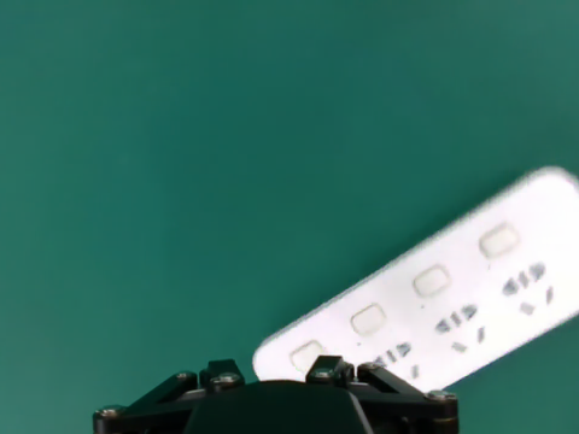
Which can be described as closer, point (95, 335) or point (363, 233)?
point (363, 233)

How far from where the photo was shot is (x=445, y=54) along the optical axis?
34.7 centimetres

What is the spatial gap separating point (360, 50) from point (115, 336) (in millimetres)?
255

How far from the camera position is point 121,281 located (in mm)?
377

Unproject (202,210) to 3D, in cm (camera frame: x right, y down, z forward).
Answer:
(-5.9, -0.5, 36.9)

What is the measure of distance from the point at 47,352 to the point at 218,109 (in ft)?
0.692

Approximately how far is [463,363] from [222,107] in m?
0.221

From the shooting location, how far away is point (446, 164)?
1.145ft

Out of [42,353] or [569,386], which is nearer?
[569,386]

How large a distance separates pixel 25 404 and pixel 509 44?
408mm

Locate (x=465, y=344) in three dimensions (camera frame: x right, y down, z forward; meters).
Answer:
(0.103, 0.075, 0.322)

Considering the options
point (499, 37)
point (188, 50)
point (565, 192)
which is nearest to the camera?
point (565, 192)

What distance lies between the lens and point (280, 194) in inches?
14.27

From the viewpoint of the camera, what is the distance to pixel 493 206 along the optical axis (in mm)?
320

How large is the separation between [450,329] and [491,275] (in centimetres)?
4.0

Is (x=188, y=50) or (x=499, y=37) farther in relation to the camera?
(x=188, y=50)

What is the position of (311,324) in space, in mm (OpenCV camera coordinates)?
(14, 66, 332)

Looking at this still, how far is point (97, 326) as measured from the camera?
1.248ft

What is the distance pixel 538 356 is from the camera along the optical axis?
346 millimetres

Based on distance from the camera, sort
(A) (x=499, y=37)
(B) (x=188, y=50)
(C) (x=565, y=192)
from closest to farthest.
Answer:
(C) (x=565, y=192)
(A) (x=499, y=37)
(B) (x=188, y=50)

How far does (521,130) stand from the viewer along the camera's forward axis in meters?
0.343

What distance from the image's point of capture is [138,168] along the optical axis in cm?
37.4

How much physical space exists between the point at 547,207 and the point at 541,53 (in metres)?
0.098
